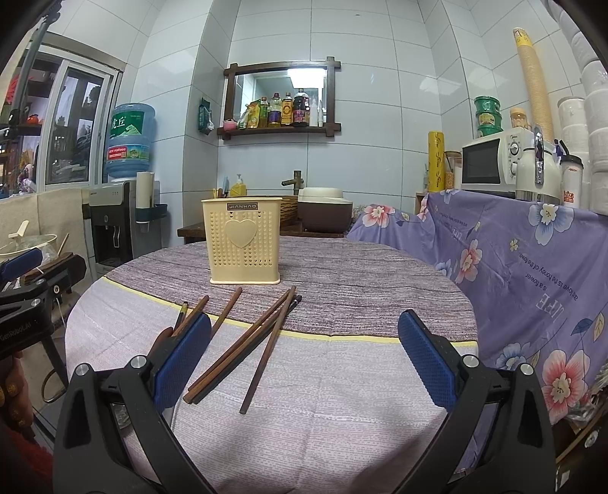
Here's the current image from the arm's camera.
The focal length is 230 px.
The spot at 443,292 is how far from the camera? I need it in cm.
37.1cm
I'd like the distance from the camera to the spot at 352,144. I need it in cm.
130.6cm
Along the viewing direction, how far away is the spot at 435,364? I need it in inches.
2.7in
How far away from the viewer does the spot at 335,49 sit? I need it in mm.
1153mm
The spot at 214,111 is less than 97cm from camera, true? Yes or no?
no
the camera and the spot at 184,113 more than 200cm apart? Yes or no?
no
